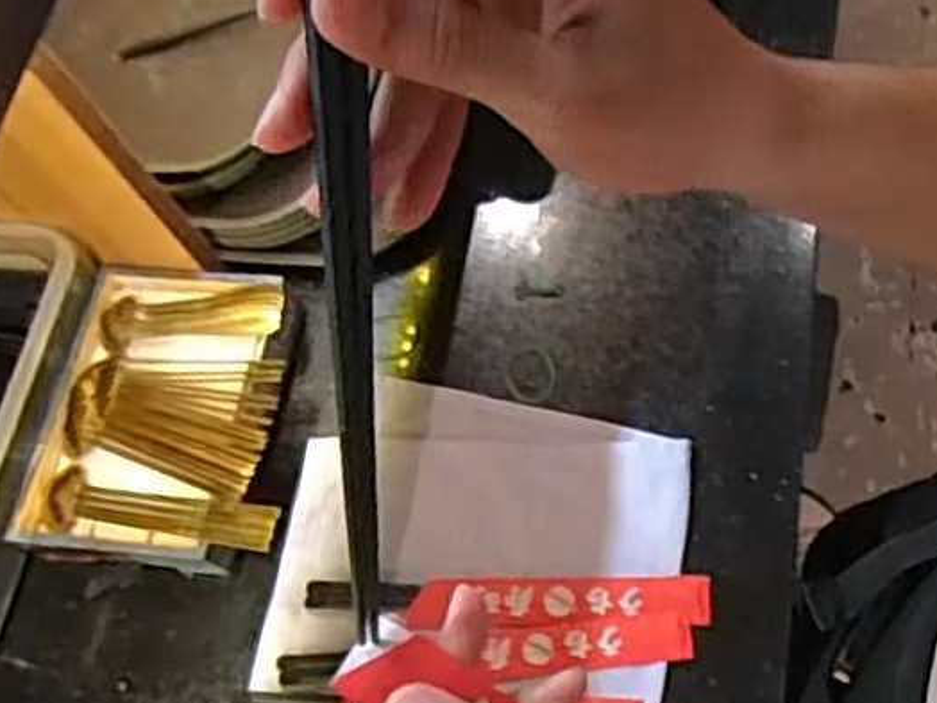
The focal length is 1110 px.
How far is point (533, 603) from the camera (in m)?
0.602
